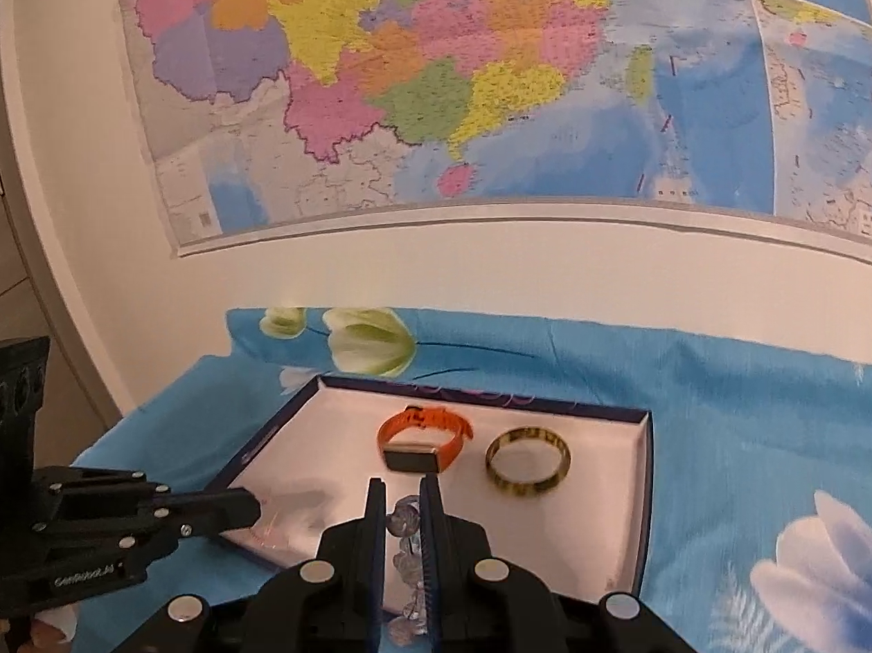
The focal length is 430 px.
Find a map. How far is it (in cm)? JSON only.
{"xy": [348, 64], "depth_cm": 31.5}
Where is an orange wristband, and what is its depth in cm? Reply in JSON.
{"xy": [402, 458], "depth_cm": 30.4}
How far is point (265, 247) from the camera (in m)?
0.514
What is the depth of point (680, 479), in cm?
24.4
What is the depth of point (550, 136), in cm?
28.1
